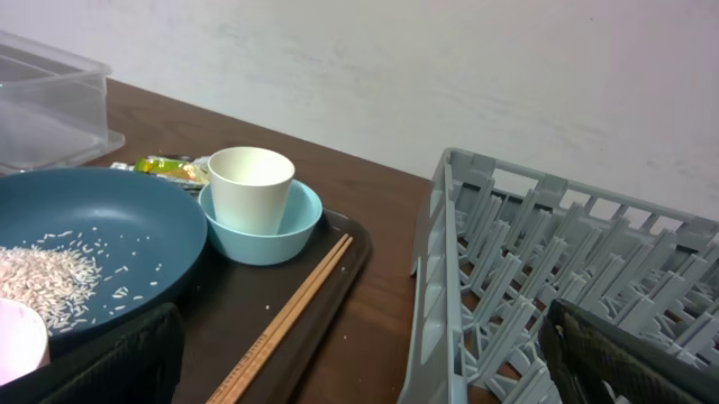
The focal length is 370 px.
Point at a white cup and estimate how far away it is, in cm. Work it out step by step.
Pixel: (251, 170)
Opposite edges: (235, 228), (256, 148)
Apparent size = √((256 - 235)² + (228 - 148)²) = 83 px
Actual size ≈ 8.1 cm
Depth = focal length · actual size / apparent size = 370 · 8.1 / 83 = 36.1 cm
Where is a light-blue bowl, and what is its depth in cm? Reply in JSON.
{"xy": [248, 248], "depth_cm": 33.0}
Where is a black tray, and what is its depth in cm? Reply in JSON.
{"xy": [233, 299], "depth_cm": 30.7}
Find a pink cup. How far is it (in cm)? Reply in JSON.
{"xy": [24, 331], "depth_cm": 16.0}
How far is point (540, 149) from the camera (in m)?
0.555
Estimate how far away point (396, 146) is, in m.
0.614
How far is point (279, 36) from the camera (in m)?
0.591
